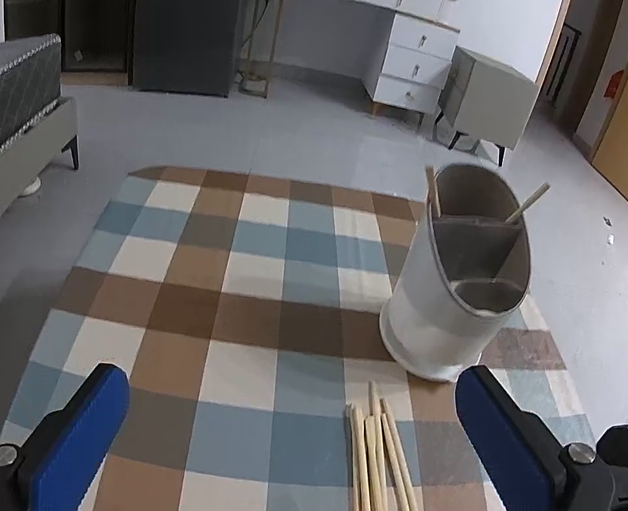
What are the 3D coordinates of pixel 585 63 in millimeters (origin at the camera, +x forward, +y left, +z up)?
(3124, -2880, 2004)

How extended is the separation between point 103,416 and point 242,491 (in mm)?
215

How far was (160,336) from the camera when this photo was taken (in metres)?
0.346

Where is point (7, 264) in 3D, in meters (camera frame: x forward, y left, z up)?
(0.764, 0.742, -0.020)

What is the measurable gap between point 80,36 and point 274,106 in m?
1.092

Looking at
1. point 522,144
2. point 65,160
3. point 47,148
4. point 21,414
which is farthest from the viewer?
point 522,144

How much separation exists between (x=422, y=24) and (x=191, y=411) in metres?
1.900

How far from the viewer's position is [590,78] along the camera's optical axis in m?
3.053

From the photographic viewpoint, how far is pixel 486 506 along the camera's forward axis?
274mm

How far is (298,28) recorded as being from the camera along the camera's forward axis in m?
2.040

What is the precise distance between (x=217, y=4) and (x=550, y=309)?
174.2 centimetres

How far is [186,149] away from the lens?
133.6 cm

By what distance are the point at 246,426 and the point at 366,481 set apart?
4.15 inches

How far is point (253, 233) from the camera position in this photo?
1.594 feet

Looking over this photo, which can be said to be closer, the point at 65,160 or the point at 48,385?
the point at 48,385

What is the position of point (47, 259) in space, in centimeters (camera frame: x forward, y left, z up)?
(81.1, 64.2, -0.8)

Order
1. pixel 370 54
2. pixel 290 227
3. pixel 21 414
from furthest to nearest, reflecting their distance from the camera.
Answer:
pixel 370 54 > pixel 290 227 > pixel 21 414

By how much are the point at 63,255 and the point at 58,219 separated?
0.157 m

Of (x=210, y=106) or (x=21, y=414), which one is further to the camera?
(x=210, y=106)

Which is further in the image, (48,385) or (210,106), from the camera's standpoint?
(210,106)

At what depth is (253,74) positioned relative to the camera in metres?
2.065

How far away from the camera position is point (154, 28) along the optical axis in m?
1.493

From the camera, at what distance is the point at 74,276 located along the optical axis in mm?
371
